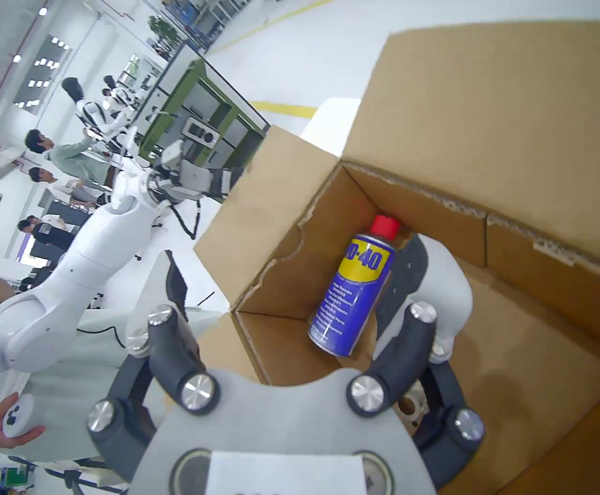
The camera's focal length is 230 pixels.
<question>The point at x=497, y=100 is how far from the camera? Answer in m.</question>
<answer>0.131</answer>
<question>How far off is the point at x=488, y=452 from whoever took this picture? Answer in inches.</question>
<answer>7.5</answer>
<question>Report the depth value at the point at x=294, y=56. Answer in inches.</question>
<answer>85.8</answer>
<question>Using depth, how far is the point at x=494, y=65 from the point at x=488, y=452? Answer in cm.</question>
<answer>34.0</answer>
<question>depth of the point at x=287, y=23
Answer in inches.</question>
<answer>102.1</answer>
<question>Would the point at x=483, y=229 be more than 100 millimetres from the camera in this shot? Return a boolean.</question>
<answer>true</answer>
